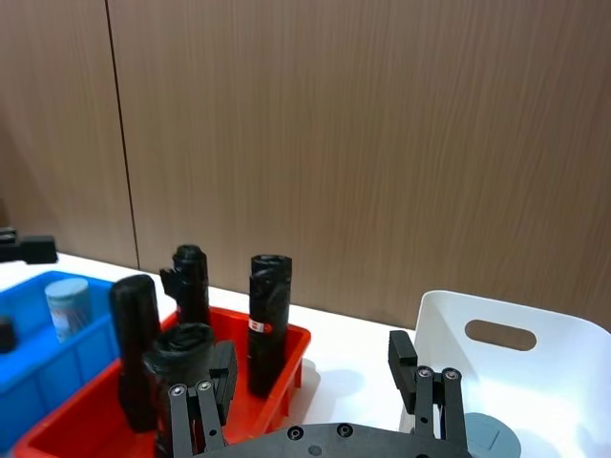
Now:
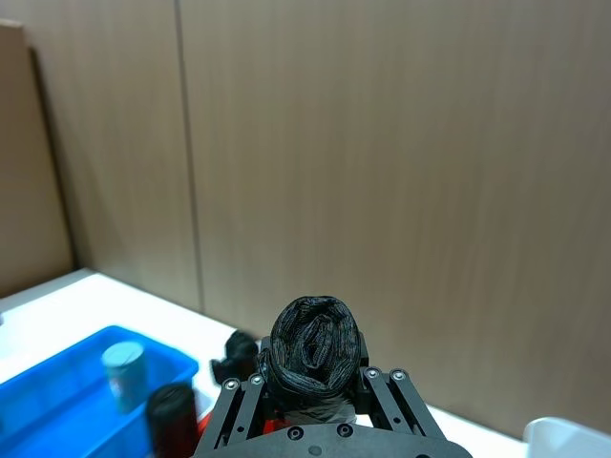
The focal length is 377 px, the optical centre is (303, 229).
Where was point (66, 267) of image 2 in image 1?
out of view
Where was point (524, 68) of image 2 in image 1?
[408, 22]
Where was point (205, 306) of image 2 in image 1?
[140, 262]
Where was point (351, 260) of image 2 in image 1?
[280, 196]
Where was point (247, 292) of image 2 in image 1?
[185, 240]
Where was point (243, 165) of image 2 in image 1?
[178, 116]
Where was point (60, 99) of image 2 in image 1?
out of view
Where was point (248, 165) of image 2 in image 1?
[182, 115]
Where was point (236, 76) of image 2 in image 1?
[168, 31]
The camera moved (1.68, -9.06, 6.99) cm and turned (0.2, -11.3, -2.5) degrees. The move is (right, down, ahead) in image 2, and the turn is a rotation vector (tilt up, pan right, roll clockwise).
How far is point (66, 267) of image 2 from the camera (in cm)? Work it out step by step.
In image 1: out of view, so can't triangulate
Estimated depth ≈ 86.0 cm
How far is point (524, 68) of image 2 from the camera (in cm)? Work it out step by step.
In image 1: (408, 22)
Lens distortion: small
With the camera's turn undone = (408, 22) rotated by (-0.2, 11.3, 2.5) degrees = (504, 14)
Parallax in y = 14 - 68 = -54 px
Pixels from centre = 14 - 229 = -215 px
Depth = (focal length × move down - pixels from centre × move ahead) / parallax = (377 × (-9.06) - (-215) × 6.99) / (-54) = (-3415.62 - (-1502.85)) / (-54) = -1912.77 / (-54) = 35.4 cm
